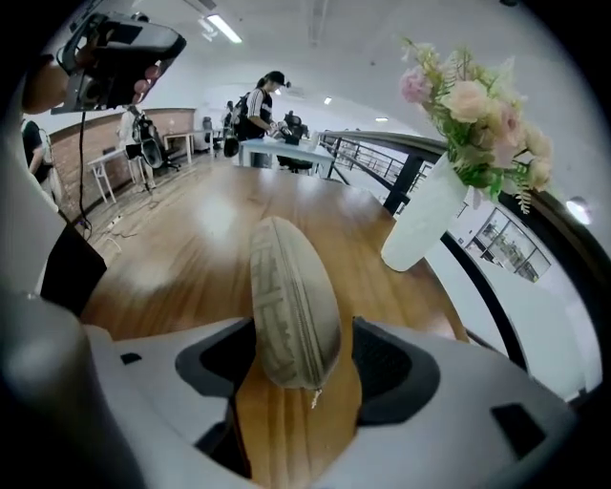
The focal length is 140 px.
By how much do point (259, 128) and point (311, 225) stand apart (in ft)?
5.43

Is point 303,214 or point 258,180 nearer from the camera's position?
point 303,214

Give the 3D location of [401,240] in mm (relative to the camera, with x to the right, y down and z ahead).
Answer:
(154, -12, 205)

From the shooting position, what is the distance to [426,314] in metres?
0.17

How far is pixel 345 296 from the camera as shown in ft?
0.57

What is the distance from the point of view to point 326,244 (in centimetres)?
24.5

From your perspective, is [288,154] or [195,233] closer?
[195,233]

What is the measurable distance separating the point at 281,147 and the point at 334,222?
3.543ft

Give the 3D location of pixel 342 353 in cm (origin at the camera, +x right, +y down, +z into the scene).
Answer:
(3.7, 10.6, 12.3)

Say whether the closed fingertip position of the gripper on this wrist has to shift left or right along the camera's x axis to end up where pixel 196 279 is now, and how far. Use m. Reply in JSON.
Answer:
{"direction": "left", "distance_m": 0.123}

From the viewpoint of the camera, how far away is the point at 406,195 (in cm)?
48.1

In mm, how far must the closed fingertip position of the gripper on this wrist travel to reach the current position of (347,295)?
94

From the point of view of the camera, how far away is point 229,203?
0.28m

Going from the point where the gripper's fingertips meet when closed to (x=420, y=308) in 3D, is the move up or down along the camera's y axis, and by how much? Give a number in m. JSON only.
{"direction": "down", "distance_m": 0.041}

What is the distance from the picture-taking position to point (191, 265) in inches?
6.19

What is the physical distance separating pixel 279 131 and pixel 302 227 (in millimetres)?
1597

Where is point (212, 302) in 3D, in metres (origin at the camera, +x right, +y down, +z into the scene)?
(-0.099, 0.059, 0.134)

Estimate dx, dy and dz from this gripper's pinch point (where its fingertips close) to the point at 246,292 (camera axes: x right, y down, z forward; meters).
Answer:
(-0.059, -0.002, 0.046)

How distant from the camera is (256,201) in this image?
0.30 metres

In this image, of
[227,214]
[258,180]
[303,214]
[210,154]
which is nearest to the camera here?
[227,214]

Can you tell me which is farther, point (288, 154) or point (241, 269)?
point (288, 154)

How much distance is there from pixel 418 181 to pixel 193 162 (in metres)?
6.55

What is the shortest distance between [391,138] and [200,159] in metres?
4.27

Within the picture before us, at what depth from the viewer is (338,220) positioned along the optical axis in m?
0.32

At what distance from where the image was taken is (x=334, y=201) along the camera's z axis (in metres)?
0.40

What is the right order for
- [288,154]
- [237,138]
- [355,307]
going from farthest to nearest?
[237,138] → [288,154] → [355,307]

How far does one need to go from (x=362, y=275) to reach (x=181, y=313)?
23.4 cm
